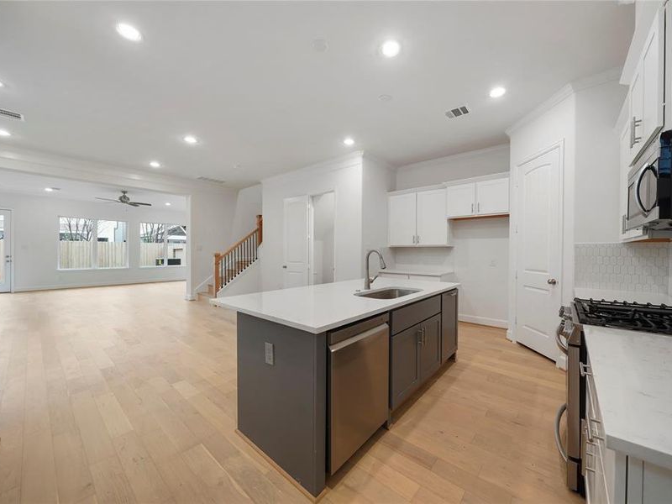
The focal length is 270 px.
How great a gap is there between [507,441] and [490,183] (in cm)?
333

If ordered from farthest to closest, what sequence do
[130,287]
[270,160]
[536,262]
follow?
[130,287] → [270,160] → [536,262]

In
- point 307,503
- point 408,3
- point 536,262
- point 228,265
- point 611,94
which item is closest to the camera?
point 307,503

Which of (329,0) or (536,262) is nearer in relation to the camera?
(329,0)

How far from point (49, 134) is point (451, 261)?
6.48 m

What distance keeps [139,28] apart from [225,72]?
2.18 feet

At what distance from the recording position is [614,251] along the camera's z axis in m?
2.14

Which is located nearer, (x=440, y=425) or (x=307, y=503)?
(x=307, y=503)

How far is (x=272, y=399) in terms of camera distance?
162cm

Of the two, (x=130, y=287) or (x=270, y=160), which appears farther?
(x=130, y=287)

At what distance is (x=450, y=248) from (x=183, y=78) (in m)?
4.35

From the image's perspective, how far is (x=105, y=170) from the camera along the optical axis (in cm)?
572

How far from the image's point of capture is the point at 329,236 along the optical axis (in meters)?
6.48

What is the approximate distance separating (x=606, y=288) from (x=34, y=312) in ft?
29.3

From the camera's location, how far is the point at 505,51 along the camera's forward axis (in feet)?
7.29

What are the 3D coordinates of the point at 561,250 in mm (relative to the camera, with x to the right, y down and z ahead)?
(2386, -14, 2724)

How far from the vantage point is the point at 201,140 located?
4421 millimetres

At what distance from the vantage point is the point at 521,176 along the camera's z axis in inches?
132

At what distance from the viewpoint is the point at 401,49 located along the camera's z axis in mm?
2260

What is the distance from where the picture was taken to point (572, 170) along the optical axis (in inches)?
104

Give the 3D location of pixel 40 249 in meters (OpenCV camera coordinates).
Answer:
(-8.55, -0.09, 8.58)

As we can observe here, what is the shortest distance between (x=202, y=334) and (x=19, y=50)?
3.43 m

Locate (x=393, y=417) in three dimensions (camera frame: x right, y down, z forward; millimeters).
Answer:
(445, 1242, 2026)
